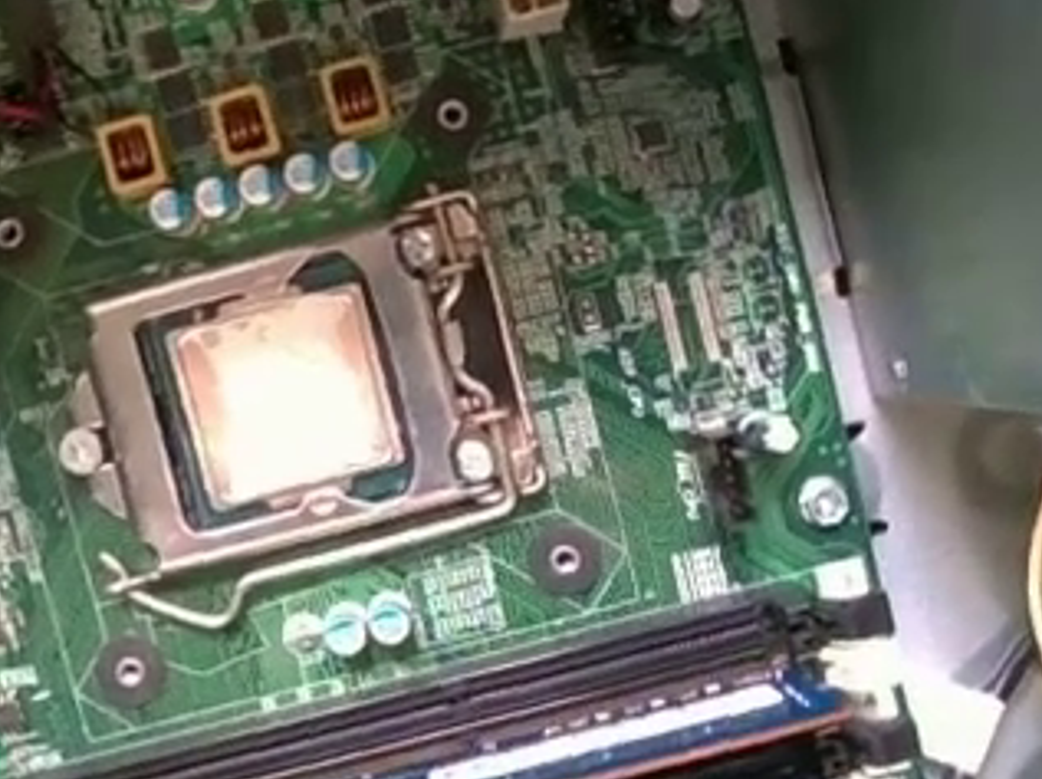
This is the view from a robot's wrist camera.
Operator: For the motherboard at <123, 175> to come early in a sideways sweep across the picture, which side should the sweep start on, right or left?
Robot: Left
Operator: In an unaltered print of this photo, which half, right or left, should you tell a friend to check for the CPU socket?
Robot: Left
Operator: If the CPU socket were nudged toward the picture's centre line, which way would it travel, right or left?
Robot: Right
